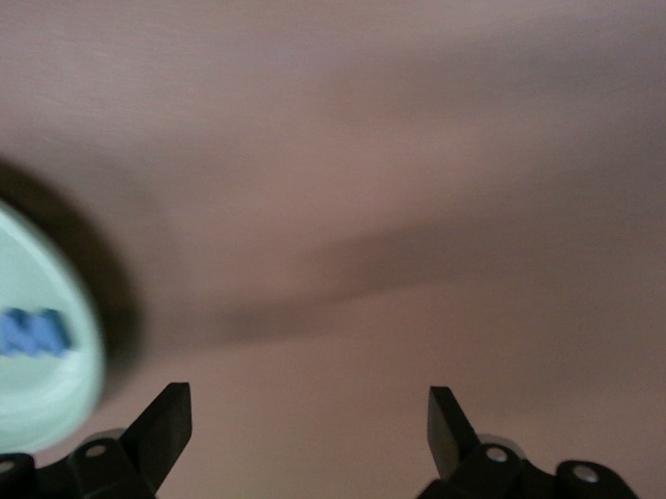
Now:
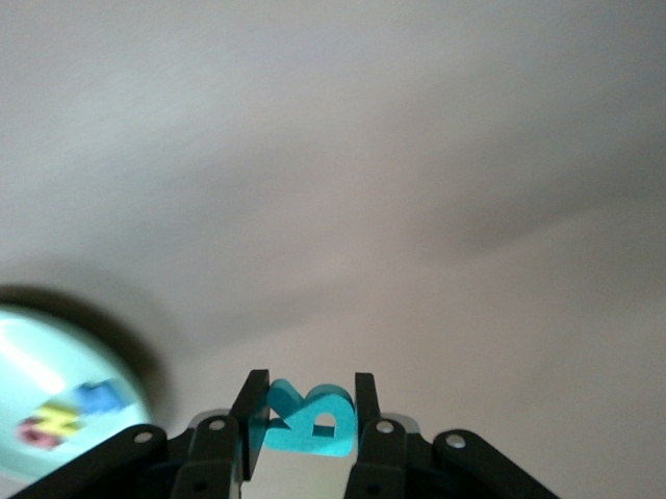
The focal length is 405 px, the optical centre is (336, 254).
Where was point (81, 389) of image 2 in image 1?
[10, 314]
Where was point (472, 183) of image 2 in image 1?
[602, 139]
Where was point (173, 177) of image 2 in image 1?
[251, 36]
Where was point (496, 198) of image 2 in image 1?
[620, 163]
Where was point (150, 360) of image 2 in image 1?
[128, 292]
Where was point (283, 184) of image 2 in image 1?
[391, 84]
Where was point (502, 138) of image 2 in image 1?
[652, 92]
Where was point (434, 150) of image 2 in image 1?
[578, 87]
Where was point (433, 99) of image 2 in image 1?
[601, 21]
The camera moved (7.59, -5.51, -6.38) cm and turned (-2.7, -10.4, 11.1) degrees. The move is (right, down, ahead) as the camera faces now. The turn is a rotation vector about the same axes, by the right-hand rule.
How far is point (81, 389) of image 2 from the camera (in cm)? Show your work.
Same point in image 1: (10, 314)
Lens distortion: small
Without the rotation = (10, 314) rotated by (2.7, 10.4, -11.1) degrees = (132, 337)
Parallax in y = 337 - 389 = -52 px
Pixels from centre = 337 - 254 = 83 px
Depth = (focal length × move down - pixels from centre × move ahead) / parallax = (405 × (-5.51) - 83 × (-6.38)) / (-52) = (-2231.55 - (-529.54)) / (-52) = -1702.01 / (-52) = 32.7 cm
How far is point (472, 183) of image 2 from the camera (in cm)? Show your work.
Same point in image 1: (602, 139)
Lens distortion: small
Without the rotation = (602, 139) rotated by (2.7, 10.4, -11.1) degrees = (693, 33)
Parallax in x = 693 - 472 = 221 px
Pixels from centre = 693 - 336 = 357 px
Depth = (focal length × move right - pixels from centre × move ahead) / parallax = (405 × 7.59 - 357 × (-6.38)) / 221 = (3073.95 - (-2277.66)) / 221 = 5351.61 / 221 = 24.2 cm
